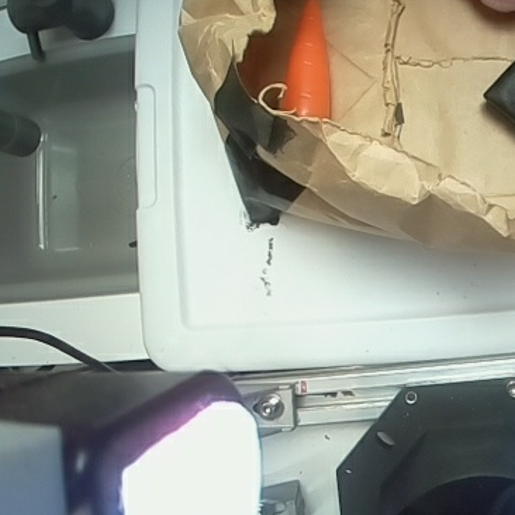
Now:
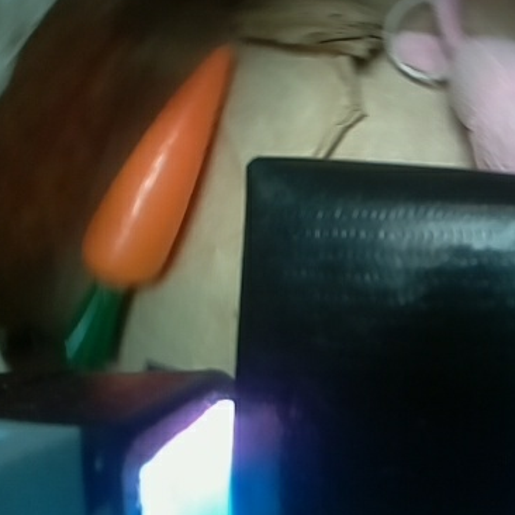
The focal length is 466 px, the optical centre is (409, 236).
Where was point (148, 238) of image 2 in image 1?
[318, 104]
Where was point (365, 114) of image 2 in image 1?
[404, 6]
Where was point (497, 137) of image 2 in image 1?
out of view
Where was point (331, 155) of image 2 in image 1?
[396, 33]
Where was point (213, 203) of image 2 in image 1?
[339, 84]
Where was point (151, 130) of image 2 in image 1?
[294, 49]
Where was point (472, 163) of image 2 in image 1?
[474, 7]
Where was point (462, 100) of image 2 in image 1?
out of view
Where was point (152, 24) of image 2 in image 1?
hidden
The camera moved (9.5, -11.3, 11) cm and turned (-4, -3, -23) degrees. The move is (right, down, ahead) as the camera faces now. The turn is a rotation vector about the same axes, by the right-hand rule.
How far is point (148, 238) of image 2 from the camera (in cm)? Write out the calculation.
In image 1: (318, 104)
Lens distortion: too large to triangulate
Depth by eye ≈ 16.8 cm
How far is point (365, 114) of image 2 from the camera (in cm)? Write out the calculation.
In image 1: (404, 6)
Lens distortion: small
With the camera's turn undone = (404, 6) rotated by (4, 3, 23) degrees = (529, -14)
Shift in x = 529 − 365 = 164 px
Pixels from centre = 529 − 409 = 120 px
Depth = (focal length × move right − pixels from centre × move ahead) / shift = (466 × 9.5 − 120 × 11) / 164 = (4427 − 1320) / 164 = 3107 / 164 = 18.9 cm
